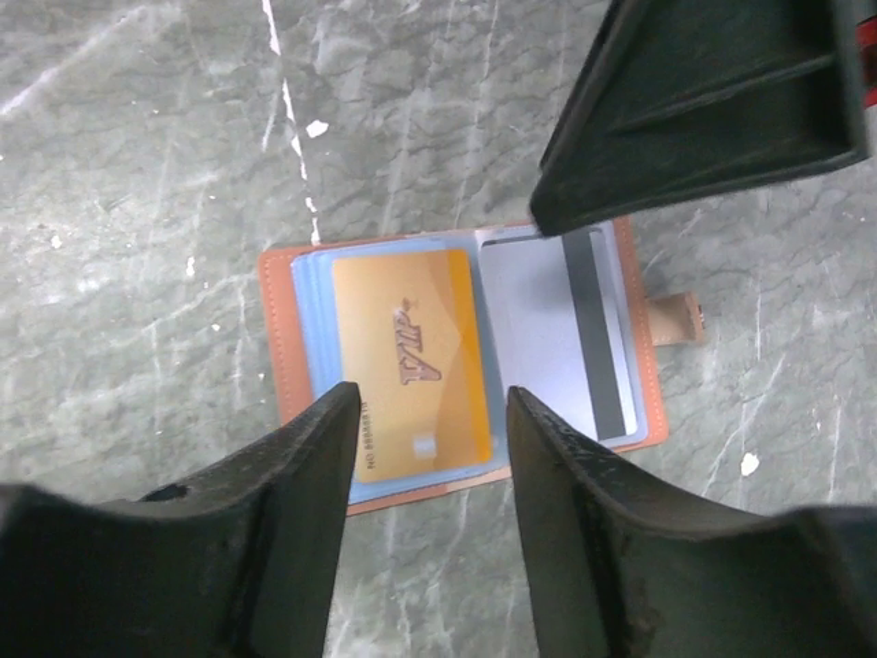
### The orange VIP card: how wide? Use inches.
Roughly 2.1 in.

### How long is the orange VIP card, as best you can tell? Use inches.
Roughly 3.3 in.

### how far away is the orange VIP card from the camera in this shot
Use inches.
Roughly 8.2 in.

